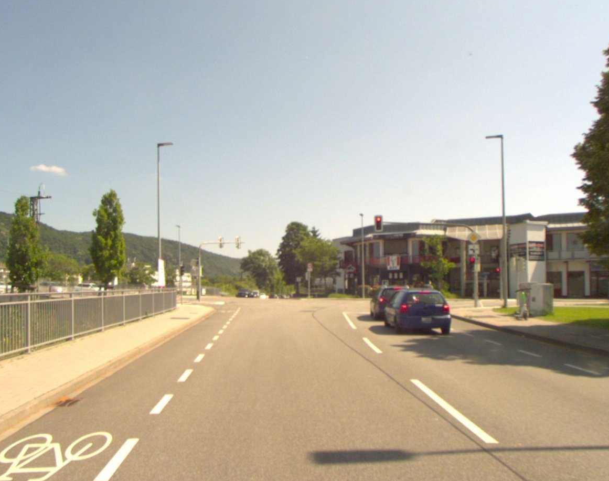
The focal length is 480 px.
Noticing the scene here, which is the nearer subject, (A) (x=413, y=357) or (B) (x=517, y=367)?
(B) (x=517, y=367)

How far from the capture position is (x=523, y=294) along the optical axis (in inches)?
837

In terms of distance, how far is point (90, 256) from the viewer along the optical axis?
64.0 ft

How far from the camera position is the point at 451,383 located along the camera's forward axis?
7.92m

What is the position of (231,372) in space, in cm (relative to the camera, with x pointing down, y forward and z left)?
(254, 886, 145)

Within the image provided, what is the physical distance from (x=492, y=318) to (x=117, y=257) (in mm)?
15645

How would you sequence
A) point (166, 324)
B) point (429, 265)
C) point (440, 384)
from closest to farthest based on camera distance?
point (440, 384)
point (166, 324)
point (429, 265)

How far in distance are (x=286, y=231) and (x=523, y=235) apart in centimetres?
3727

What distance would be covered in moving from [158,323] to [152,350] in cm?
710

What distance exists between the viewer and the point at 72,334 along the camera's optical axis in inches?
473

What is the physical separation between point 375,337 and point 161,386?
8.14 m

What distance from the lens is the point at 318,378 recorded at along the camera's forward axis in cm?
819

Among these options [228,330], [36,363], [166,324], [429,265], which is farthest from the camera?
[429,265]

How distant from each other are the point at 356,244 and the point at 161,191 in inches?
1574

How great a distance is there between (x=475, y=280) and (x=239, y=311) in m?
34.0

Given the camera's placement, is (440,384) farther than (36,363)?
No

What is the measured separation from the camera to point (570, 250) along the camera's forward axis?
5127 centimetres

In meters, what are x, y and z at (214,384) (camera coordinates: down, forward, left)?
(2.44, 7.75, 1.56)

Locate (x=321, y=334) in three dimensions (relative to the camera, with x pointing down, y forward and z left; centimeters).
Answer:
(301, 1506, -45)

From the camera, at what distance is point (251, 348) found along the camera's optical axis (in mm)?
12317

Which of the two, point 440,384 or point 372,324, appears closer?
point 440,384

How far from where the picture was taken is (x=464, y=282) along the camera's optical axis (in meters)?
55.3

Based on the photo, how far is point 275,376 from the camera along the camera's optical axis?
8.40 metres
